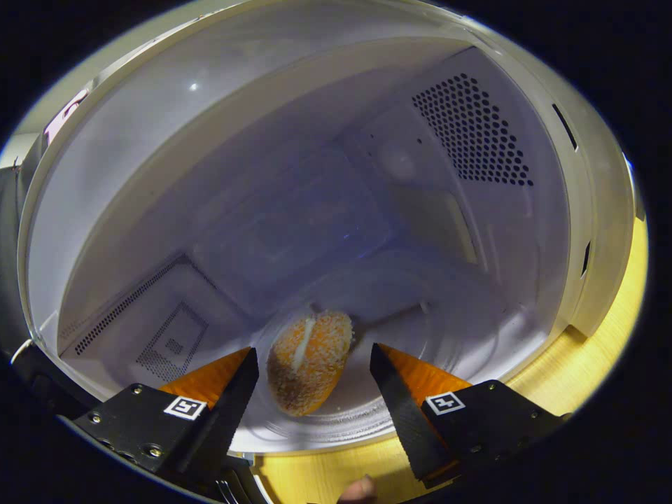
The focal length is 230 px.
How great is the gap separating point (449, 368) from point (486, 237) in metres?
0.105

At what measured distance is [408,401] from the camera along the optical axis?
75 mm

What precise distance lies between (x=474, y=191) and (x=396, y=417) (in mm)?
143

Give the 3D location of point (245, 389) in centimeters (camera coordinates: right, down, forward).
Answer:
(-4.9, 9.0, 9.8)

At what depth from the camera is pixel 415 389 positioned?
0.081m

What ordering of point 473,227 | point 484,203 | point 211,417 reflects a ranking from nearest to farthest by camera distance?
point 211,417
point 484,203
point 473,227

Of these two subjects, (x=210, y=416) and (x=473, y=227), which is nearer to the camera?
(x=210, y=416)

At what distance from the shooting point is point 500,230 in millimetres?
108

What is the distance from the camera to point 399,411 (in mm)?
78

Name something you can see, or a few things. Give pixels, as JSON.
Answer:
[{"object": "microwave", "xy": [296, 210]}]

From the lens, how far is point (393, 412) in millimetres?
83

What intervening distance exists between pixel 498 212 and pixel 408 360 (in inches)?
4.26

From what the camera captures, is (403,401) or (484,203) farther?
(484,203)

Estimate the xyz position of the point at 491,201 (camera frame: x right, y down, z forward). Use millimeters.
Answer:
(88, -32, 102)

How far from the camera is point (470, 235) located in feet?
0.475

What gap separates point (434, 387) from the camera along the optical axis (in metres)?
0.081

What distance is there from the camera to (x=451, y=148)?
0.101 m
